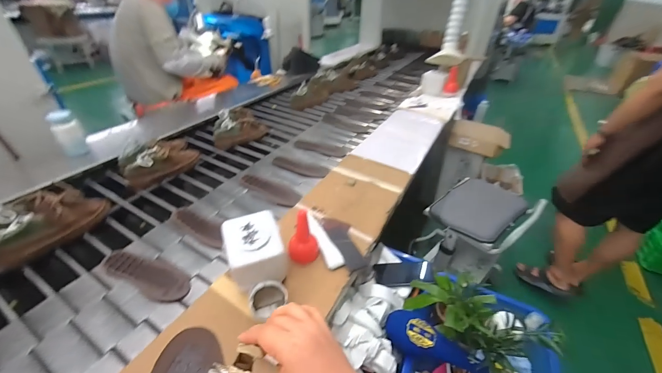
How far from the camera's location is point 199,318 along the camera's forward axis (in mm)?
534

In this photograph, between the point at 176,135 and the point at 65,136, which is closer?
the point at 65,136

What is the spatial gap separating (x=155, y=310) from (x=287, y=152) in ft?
2.282

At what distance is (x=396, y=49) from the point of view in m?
2.214

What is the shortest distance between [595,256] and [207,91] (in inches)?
85.74

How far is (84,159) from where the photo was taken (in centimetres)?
101.3

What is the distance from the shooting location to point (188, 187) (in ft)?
4.073

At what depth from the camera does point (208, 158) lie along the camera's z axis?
47.86 inches

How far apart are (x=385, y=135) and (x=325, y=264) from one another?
2.203ft

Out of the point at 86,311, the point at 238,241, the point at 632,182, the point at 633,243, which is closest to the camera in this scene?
the point at 238,241

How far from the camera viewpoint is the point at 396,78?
1.918 metres

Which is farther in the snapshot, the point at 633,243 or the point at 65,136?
the point at 633,243

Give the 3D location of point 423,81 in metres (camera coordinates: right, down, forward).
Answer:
(0.510, -0.575, 1.539)

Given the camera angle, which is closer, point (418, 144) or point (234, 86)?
point (418, 144)

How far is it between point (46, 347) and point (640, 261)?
2472 millimetres

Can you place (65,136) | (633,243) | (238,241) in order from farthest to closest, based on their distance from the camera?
1. (633,243)
2. (65,136)
3. (238,241)

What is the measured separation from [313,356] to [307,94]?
139.2 cm

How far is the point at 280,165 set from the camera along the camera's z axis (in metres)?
1.053

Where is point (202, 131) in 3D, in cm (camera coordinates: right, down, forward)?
(-58.0, -24.8, 126.1)

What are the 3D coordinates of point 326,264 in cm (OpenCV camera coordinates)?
(-1.1, 18.0, 64.5)

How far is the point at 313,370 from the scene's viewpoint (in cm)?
25.9

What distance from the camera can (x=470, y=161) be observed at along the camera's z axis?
1.603m

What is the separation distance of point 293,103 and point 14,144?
1.079 metres
